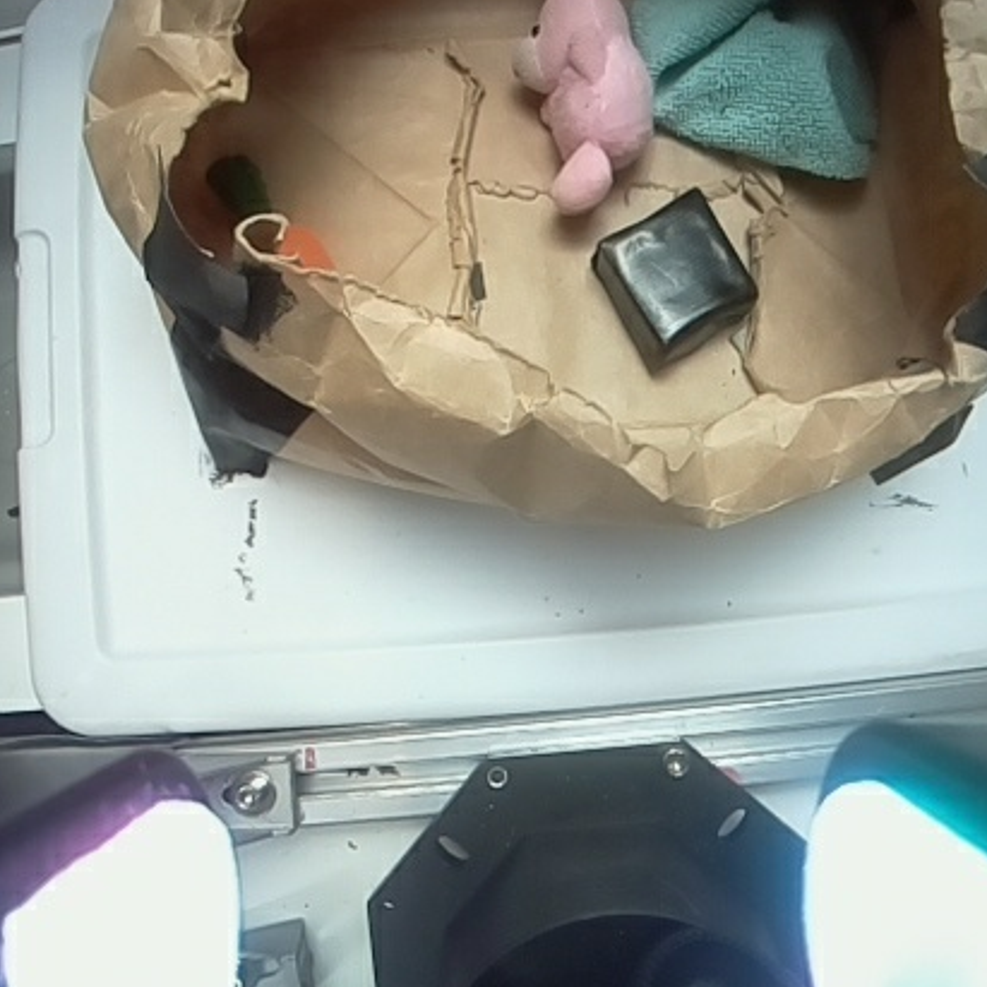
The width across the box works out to 0.046 m.
